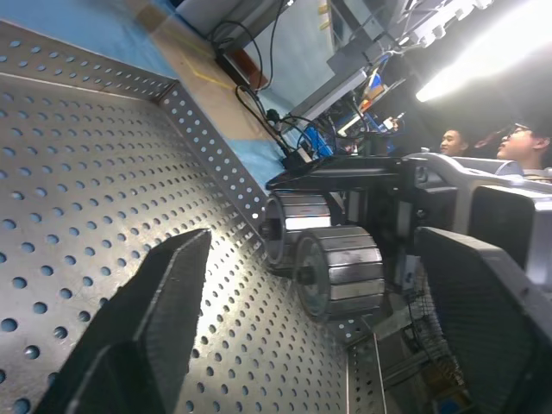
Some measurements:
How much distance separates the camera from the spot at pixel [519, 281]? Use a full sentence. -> As far as I can tell, the spot at pixel [519, 281] is 2.7 in from the camera.
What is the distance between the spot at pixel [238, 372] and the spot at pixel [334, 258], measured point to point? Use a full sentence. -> The actual distance between the spot at pixel [238, 372] and the spot at pixel [334, 258] is close to 6.0 in.
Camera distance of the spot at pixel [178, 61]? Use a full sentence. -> The estimated depth of the spot at pixel [178, 61] from the camera is 23.3 in.
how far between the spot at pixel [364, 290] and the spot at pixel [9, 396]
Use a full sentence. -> The distance from the spot at pixel [364, 290] to the spot at pixel [9, 396] is 5.3 in.
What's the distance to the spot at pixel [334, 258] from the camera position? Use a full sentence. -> The spot at pixel [334, 258] appears at a camera distance of 4.6 in.
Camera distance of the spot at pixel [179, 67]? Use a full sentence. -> As far as I can tell, the spot at pixel [179, 67] is 22.6 in from the camera.
